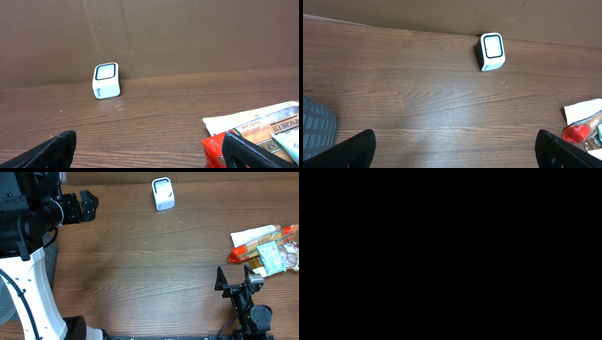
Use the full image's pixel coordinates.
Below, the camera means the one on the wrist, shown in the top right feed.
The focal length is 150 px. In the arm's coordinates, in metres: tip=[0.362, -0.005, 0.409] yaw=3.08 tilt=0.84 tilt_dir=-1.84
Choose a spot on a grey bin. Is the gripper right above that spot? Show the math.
Grey bin: at (316, 126)
Going straight down, the gripper lands at: (423, 140)
Gap right in the picture ≈ -0.237 m
Gap up in the picture ≈ 0.024 m
Picture right, in the arm's axes = (cos(yaw), sin(yaw)) = (cos(3.08), sin(3.08)) = (-0.998, 0.062)
Picture up, in the arm's axes = (-sin(yaw), cos(yaw)) = (-0.062, -0.998)
Move = gap right * picture right + gap up * picture up = -0.237 * (-0.998, 0.062) + 0.024 * (-0.062, -0.998) = (0.235, -0.039) m
New position = tip + move = (0.362, -0.005) + (0.235, -0.039) = (0.597, -0.044) m
Length of the move = sqrt(0.235^2 + (-0.039)^2) = 0.238 m
Lined up (within 0.02 m)? 0.238 >= 0.02, so no
